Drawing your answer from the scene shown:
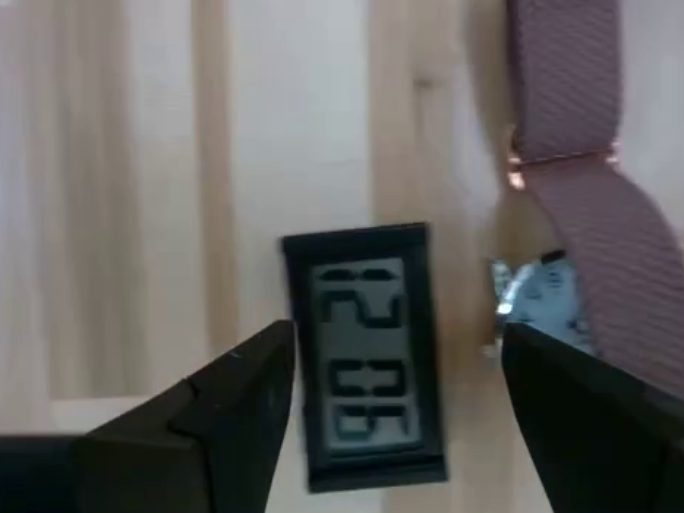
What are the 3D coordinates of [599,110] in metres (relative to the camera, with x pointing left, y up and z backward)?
(-0.058, 0.033, -0.105)

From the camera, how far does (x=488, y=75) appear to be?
0.119 meters

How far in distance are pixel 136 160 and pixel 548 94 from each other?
9.9 centimetres

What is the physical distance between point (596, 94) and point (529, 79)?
0.016 meters

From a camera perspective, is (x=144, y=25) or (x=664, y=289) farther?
(x=144, y=25)

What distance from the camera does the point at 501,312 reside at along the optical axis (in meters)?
0.121

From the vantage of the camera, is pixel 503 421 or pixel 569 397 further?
pixel 503 421

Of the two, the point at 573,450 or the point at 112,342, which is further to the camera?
the point at 112,342

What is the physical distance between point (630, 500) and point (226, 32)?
0.409 ft

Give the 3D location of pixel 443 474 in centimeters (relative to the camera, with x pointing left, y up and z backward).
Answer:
(-2.4, -5.2, -11.3)

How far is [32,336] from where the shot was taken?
12.5 centimetres

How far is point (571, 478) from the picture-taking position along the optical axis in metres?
0.077

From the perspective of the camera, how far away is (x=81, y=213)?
0.123m

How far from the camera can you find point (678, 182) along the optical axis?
120 millimetres

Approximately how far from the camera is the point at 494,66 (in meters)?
0.118

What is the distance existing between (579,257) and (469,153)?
0.132ft

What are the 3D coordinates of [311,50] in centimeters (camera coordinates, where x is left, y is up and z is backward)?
(0.8, 5.1, -11.9)

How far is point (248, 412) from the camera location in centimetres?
7.4

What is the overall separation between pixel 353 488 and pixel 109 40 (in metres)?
0.125

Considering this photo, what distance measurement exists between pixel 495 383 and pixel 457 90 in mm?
76

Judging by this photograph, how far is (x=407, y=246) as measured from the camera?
0.110 metres
